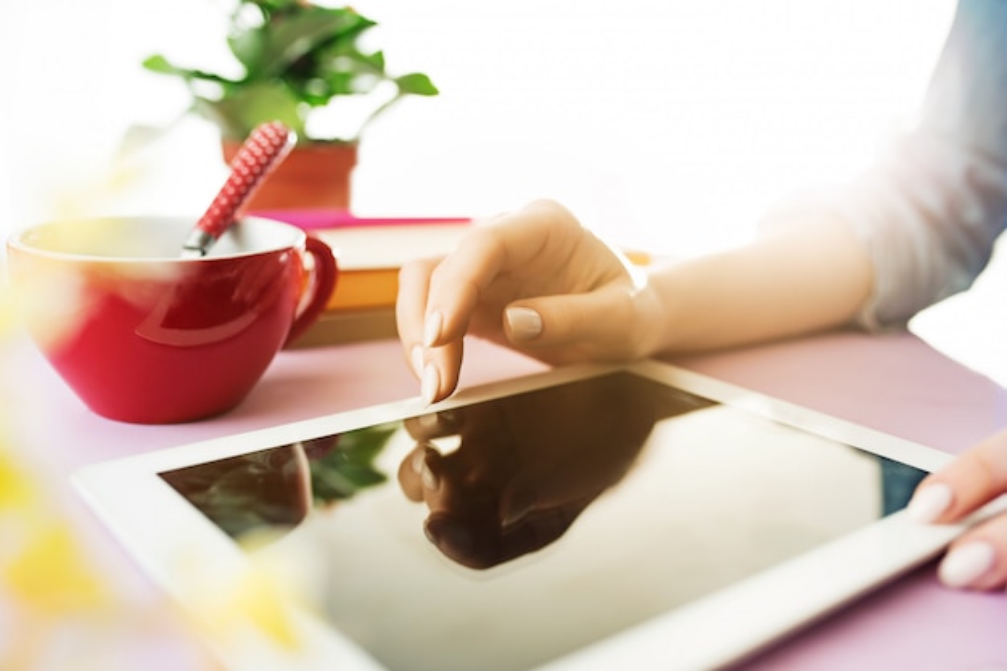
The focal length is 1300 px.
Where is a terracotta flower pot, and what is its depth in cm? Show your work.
Position in the image: (306, 177)
Opposite edges: (229, 163), (351, 172)
Size in the image = √((351 − 229)² + (172 − 163)²) = 122 px
Physical size ≈ 8.5 cm
Distance = focal length × physical size ÷ size in the image = 1300 × 8.5 ÷ 122 = 90.6 cm
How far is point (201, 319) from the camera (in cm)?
57.6
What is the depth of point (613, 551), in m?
0.483
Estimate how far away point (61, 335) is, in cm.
57.6
